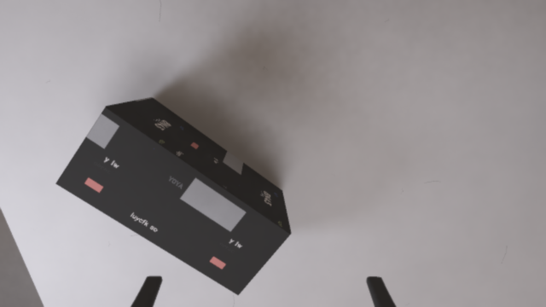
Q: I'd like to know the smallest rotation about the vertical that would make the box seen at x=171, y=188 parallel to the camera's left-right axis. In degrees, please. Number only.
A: 38
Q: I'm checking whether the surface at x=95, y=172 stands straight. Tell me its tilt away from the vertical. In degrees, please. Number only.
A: 90
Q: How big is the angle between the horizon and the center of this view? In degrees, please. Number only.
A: 75
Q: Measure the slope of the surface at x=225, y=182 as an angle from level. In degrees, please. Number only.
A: 90
